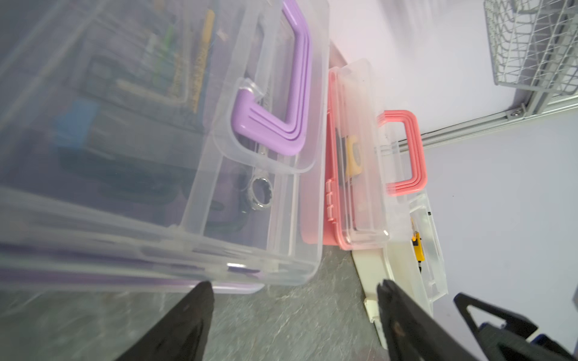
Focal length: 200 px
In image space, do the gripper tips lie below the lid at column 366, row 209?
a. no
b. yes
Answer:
b. yes
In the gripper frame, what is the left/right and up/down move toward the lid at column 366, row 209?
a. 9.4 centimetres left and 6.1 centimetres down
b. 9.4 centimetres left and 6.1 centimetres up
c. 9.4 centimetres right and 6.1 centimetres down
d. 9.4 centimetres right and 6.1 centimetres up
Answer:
c. 9.4 centimetres right and 6.1 centimetres down
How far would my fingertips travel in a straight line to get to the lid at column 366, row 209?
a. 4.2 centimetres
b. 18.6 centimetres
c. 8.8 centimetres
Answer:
b. 18.6 centimetres
